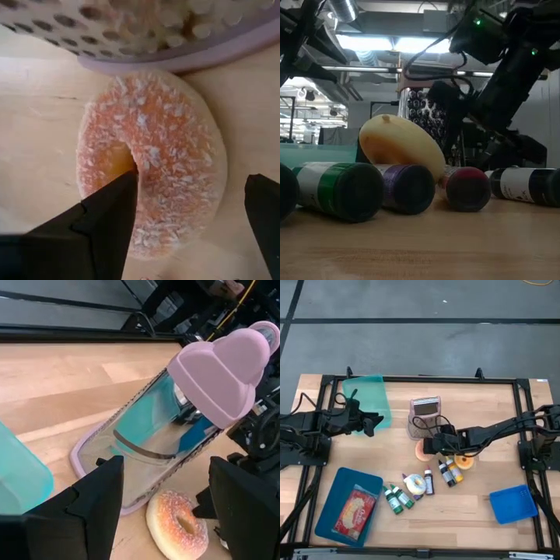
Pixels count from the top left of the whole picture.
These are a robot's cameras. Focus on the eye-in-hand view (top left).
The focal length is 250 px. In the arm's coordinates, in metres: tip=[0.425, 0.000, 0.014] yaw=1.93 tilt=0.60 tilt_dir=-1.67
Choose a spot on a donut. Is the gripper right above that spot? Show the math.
Donut: pixel (153, 162)
Going straight down, the gripper lands at: (195, 180)
Error right in the image ≈ -0.018 m
Error up in the image ≈ 0.007 m
Image right, in the arm's axes = (cos(yaw), sin(yaw)) = (cos(1.93), sin(1.93)) = (-0.352, 0.936)
Image up, in the arm's axes = (-sin(yaw), cos(yaw)) = (-0.936, -0.352)
Move = error right * image right + error up * image up = -0.018 * (-0.352, 0.936) + 0.007 * (-0.936, -0.352) = (0.000, -0.019) m
Goal = tip + move = (0.425, 0.000) + (0.000, -0.019) = (0.425, -0.019) m
Length of the move = sqrt(0.000^2 + (-0.019)^2) = 0.019 m
Lined up (within 0.02 m)? 0.019 < 0.02, so yes
